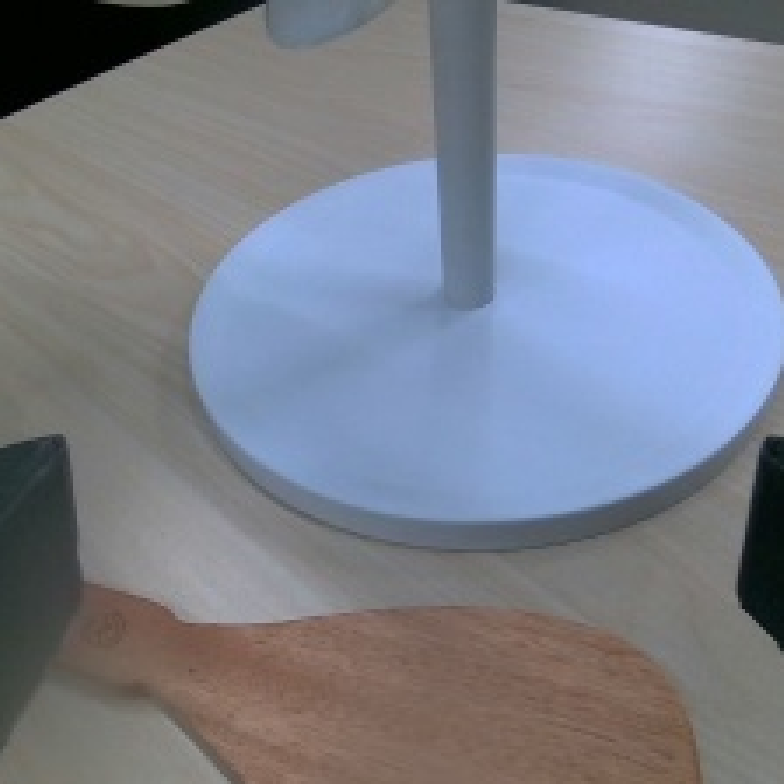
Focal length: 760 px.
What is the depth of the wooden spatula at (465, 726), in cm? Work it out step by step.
True size ≈ 12.5 cm
Opposite edges: (170, 710), (690, 739)
Apparent size = √((690 − 170)² + (739 − 710)²) = 521 px
Distance from the camera = focal length × true size / apparent size = 760 × 12.5 / 521 = 18.2 cm
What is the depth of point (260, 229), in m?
0.33
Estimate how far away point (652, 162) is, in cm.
34.9
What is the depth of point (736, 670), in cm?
18.1
